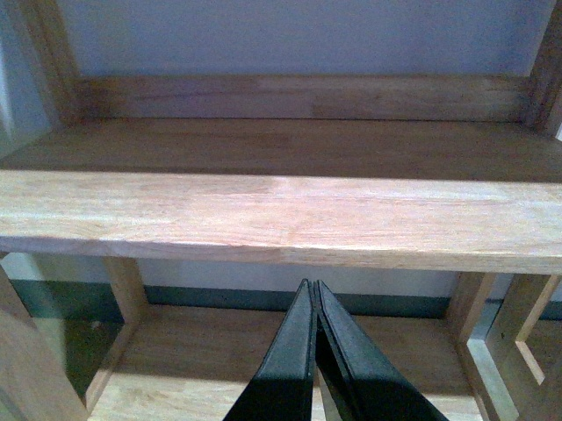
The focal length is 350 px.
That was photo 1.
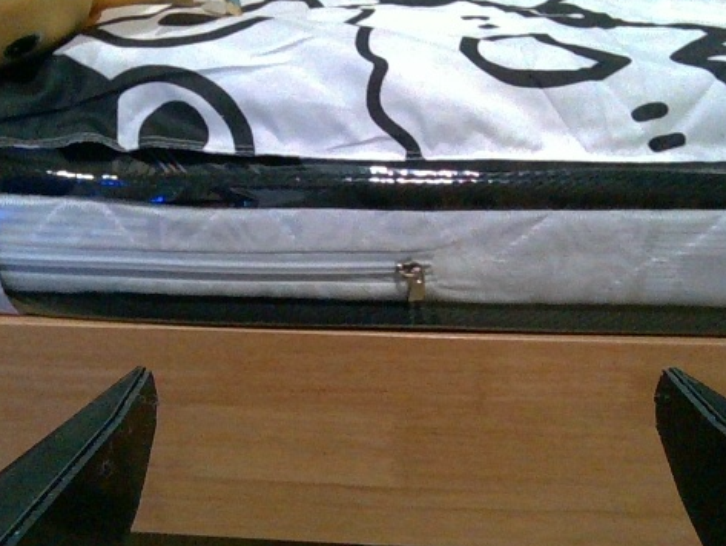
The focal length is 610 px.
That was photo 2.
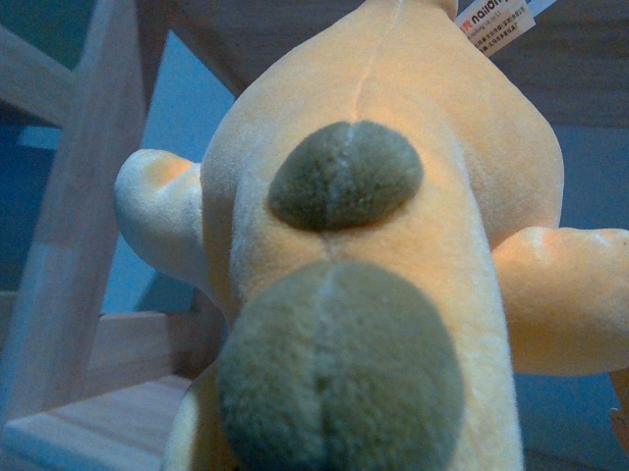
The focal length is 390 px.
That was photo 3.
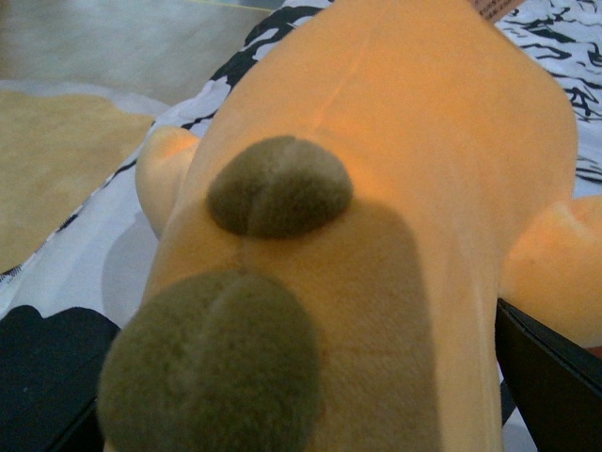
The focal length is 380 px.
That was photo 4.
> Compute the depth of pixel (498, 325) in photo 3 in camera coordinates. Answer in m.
0.066
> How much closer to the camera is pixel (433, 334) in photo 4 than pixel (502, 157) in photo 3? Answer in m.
0.040
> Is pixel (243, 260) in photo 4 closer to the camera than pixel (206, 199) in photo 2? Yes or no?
Yes
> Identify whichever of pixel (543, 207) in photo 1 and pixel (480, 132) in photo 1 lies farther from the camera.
pixel (480, 132) in photo 1
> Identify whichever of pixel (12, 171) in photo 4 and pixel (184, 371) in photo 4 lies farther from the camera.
pixel (12, 171) in photo 4
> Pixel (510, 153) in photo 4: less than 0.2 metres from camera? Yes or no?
Yes
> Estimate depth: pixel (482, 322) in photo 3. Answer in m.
0.062
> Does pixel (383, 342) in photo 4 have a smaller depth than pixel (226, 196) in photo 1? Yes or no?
Yes
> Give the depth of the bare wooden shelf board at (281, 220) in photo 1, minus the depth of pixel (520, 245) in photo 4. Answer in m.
0.173
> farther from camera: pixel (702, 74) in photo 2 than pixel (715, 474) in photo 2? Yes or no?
Yes
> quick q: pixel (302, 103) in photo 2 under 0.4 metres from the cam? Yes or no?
Yes
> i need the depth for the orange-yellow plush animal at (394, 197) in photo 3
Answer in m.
0.064
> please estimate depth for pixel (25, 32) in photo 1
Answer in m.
0.430
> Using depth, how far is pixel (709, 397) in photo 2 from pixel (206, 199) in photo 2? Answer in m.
0.214
